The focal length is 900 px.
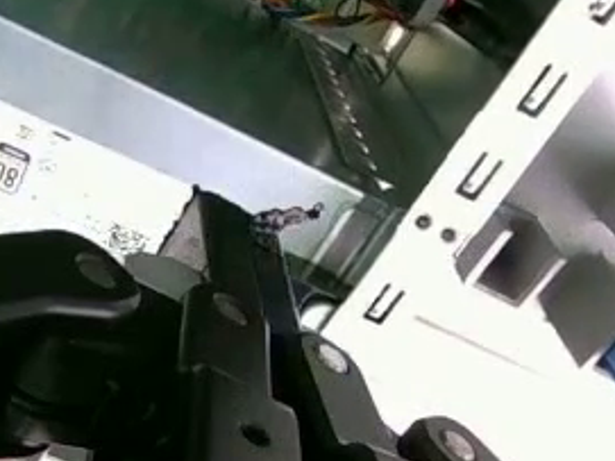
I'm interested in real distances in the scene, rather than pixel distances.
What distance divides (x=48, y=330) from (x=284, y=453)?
0.102 feet

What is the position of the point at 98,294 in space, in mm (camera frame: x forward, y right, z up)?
(107, -25, -8)

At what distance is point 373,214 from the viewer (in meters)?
0.227

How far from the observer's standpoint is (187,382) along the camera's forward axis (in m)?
0.097

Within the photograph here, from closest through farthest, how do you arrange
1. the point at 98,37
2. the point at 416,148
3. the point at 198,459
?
the point at 198,459
the point at 98,37
the point at 416,148

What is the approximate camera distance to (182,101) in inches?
8.30

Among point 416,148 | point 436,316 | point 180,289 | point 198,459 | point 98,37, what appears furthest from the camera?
point 436,316

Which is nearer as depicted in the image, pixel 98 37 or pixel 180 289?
pixel 180 289

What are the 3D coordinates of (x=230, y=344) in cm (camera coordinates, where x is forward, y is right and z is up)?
(11.1, -1.0, -1.4)

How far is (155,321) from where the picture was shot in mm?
116

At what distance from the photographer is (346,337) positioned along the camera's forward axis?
225 mm

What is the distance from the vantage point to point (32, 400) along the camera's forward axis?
0.104 meters

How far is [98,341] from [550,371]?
0.381 m

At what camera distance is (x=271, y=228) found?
0.160m

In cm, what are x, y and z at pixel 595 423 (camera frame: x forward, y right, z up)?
(47.4, 14.3, -9.8)

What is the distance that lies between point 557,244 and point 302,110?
0.196m

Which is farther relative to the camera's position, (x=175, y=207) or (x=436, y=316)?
(x=436, y=316)

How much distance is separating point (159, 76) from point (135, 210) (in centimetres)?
3.3

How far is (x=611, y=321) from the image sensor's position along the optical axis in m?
0.396

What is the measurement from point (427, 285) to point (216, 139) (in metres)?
0.061

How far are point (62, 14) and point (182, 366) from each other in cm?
14.2

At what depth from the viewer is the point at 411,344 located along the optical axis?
0.440 metres
